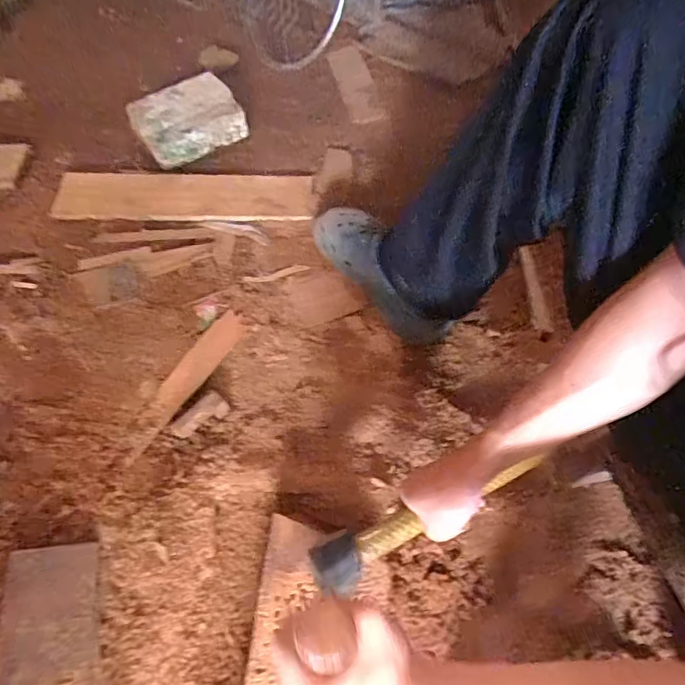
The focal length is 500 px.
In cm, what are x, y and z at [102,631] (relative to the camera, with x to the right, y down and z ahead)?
(-23.9, 28.7, 50.1)

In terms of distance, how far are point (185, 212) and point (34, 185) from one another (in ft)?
0.879

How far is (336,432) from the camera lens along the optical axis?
64.2 centimetres

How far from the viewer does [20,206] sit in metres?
0.810

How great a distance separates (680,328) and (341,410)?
0.398 metres

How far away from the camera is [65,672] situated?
18.92 inches

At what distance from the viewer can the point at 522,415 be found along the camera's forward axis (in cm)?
42.7

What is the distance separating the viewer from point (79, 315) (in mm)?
728

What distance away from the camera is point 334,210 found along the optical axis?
2.497 ft

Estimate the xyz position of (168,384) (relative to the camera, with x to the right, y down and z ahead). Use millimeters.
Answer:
(-231, 56, 670)

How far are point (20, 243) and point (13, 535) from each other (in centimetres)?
45.4

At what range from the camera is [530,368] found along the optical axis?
73.8cm

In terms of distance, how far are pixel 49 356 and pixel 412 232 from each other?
1.772 ft

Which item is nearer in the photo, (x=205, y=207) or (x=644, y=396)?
(x=644, y=396)

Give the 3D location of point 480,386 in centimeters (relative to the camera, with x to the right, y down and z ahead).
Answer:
(19.5, 6.2, 71.1)

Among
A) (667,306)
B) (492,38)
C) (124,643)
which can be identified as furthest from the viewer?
(492,38)

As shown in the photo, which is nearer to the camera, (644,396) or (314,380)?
(644,396)

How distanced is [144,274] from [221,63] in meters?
0.547

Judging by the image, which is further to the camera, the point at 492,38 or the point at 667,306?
the point at 492,38

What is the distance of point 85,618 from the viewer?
1.660ft

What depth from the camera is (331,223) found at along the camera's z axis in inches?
29.57

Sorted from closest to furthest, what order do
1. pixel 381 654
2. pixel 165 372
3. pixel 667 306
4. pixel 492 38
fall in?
pixel 381 654
pixel 667 306
pixel 165 372
pixel 492 38

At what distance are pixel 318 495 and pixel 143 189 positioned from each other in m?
0.589
